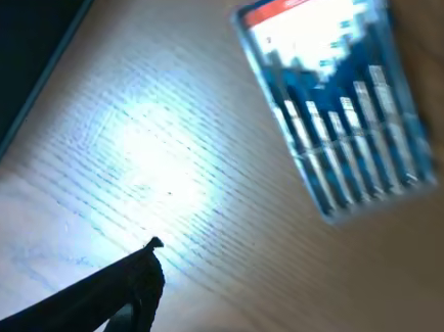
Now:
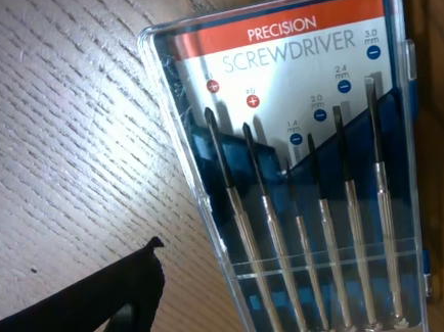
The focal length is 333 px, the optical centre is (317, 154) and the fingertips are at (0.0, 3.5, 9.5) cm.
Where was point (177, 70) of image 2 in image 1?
[249, 34]
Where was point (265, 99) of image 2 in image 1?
[300, 42]
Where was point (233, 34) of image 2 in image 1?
[277, 6]
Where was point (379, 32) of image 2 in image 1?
out of view
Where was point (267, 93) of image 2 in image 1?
[300, 38]
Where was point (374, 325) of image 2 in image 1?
[397, 187]
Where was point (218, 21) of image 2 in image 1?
out of view
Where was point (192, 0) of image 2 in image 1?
out of view
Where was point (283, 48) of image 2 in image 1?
[305, 9]
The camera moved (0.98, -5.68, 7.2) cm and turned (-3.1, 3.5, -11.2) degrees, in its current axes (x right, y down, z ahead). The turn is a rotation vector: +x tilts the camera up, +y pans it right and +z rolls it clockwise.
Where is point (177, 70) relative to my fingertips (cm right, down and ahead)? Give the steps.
In image 1: (249, 34)
Lens distortion: small
Without the rotation = (249, 34) rotated by (3.1, -3.5, 11.2) degrees = (253, -2)
Shift in x = 253 - 177 = 76 px
Pixels from centre = 253 - 317 = -64 px
Depth = (focal length × move right - pixels from centre × move ahead) / shift = (333 × 0.98 - (-64) × 7.2) / 76 = (326.34 - (-460.8)) / 76 = 787.14 / 76 = 10.4 cm
Right of the camera = (x - centre x) × depth / focal length = (177 - 317) × 10.4 / 333 = -4.4 cm
Down from the camera = (y - centre y) × depth / focal length = (70 - 154) × 10.4 / 333 = -2.6 cm
Offset = (right, down, depth) - fingertips = (-4.4, -2.6, 10.4) - (0.0, 3.5, 9.5) = (-4.4, -6.1, 0.9) cm
Is that point where the fingertips would close? no
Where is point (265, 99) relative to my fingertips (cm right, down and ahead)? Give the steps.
In image 1: (300, 42)
Lens distortion: small
Without the rotation = (300, 42) rotated by (3.1, -3.5, 11.2) degrees = (304, 18)
Shift in y = 18 - 99 = -81 px
Pixels from centre = 18 - 154 = -136 px
Depth = (focal length × move down - pixels from centre × move ahead) / shift = (333 × (-5.68) - (-136) × 7.2) / (-81) = (-1891.44 - (-979.2)) / (-81) = -912.24 / (-81) = 11.3 cm
Right of the camera = (x - centre x) × depth / focal length = (265 - 317) × 11.3 / 333 = -1.8 cm
Down from the camera = (y - centre y) × depth / focal length = (99 - 154) × 11.3 / 333 = -1.9 cm
Offset = (right, down, depth) - fingertips = (-1.8, -1.9, 11.3) - (0.0, 3.5, 9.5) = (-1.8, -5.4, 1.8) cm
Is that point where the fingertips would close? no
